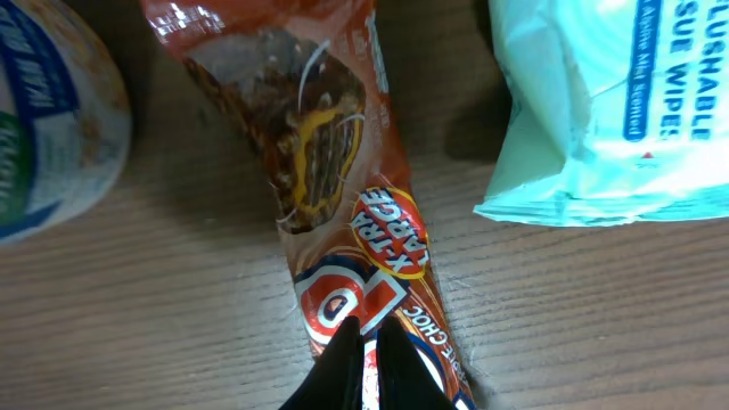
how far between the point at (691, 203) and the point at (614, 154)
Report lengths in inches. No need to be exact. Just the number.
1

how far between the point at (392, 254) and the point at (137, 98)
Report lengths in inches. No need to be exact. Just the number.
3

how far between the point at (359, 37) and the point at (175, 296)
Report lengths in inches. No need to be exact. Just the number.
4

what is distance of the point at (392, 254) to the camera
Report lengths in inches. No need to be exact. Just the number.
4

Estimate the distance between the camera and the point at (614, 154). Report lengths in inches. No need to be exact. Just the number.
4

